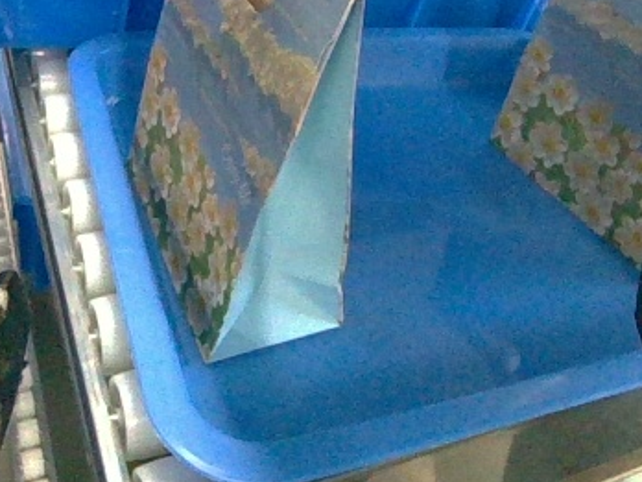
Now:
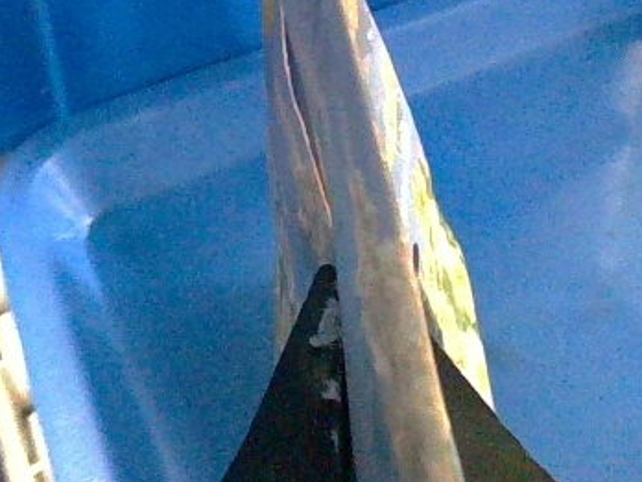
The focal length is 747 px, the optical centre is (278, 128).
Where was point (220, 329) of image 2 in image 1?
hidden
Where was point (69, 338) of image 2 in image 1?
[104, 128]
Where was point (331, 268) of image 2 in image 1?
on the gripper
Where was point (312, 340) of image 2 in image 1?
on the gripper
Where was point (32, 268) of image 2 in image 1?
[88, 94]
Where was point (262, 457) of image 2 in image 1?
on the gripper
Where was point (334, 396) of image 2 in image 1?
on the gripper
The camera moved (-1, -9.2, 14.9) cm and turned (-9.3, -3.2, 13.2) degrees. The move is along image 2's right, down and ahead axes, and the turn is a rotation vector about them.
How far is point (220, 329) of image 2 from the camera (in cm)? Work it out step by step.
Same point in image 1: hidden, so can't triangulate
Depth by eye ≈ 22.3 cm
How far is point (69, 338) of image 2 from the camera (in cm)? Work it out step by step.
Same point in image 1: (104, 128)
Lens distortion: small
Without the rotation = (104, 128) rotated by (9.3, 3.2, -13.2) degrees = (136, 43)
Disparity in y = 43 - 338 = -295 px
Pixels from centre = 43 - 128 = -85 px
Depth = (focal length · move down - pixels from centre · move ahead) / disparity = (747 · (-9.2) - (-85) · 14.9) / (-295) = (-6872.4 - (-1266.5)) / (-295) = -5605.9 / (-295) = 19.0 cm
